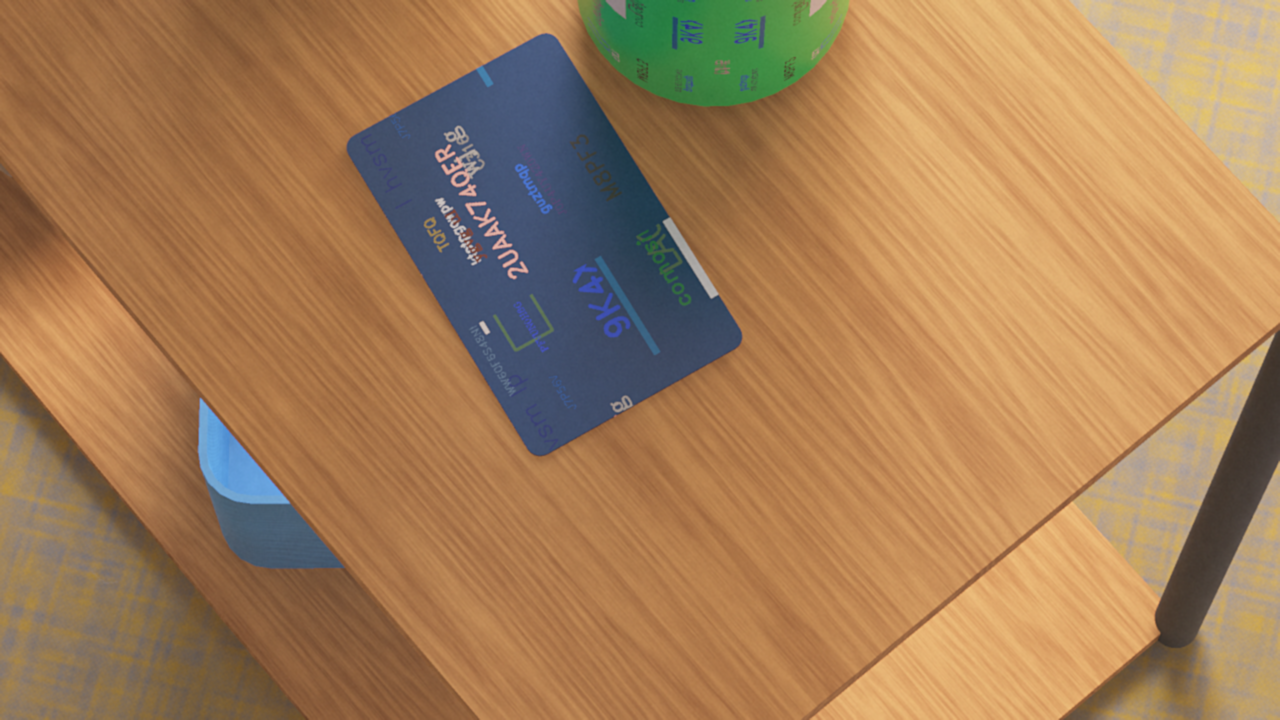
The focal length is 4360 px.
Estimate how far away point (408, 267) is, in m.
0.962
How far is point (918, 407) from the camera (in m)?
0.952
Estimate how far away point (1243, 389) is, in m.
1.266
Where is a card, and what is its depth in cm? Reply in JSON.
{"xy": [543, 244], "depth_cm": 96.3}
